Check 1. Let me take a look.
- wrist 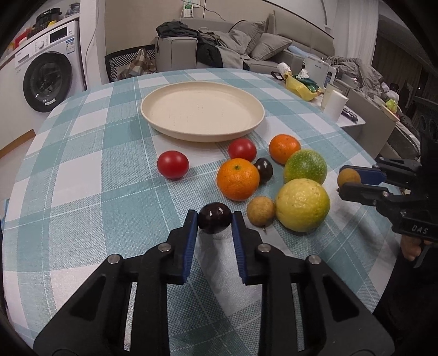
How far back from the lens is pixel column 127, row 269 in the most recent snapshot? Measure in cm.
The depth is 6.4 centimeters.

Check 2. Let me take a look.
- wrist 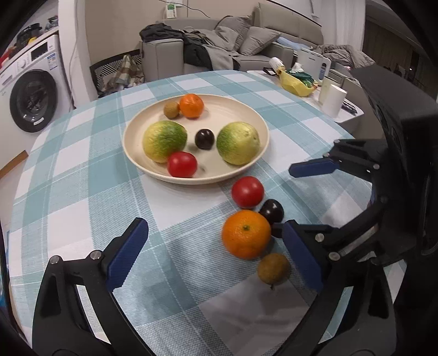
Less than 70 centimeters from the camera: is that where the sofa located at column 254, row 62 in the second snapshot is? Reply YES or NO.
NO

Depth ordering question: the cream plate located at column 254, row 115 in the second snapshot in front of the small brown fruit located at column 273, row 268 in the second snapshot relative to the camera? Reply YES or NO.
NO

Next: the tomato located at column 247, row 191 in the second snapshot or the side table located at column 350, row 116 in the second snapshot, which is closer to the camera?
The tomato is closer to the camera.

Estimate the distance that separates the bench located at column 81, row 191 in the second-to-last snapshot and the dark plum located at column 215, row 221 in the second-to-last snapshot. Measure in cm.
Looks like 15.4 centimeters.

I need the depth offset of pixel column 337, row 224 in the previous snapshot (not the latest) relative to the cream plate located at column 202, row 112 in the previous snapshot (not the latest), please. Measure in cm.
Approximately -12.0 centimeters.

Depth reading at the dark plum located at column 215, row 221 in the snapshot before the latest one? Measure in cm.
I'd estimate 11.3 centimeters.

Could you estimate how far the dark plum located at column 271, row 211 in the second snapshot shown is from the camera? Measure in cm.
It's about 14.0 centimeters away.

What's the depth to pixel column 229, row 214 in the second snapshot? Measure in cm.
Roughly 16.2 centimeters from the viewpoint.

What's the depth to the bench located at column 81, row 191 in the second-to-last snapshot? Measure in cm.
About 14.5 centimeters.

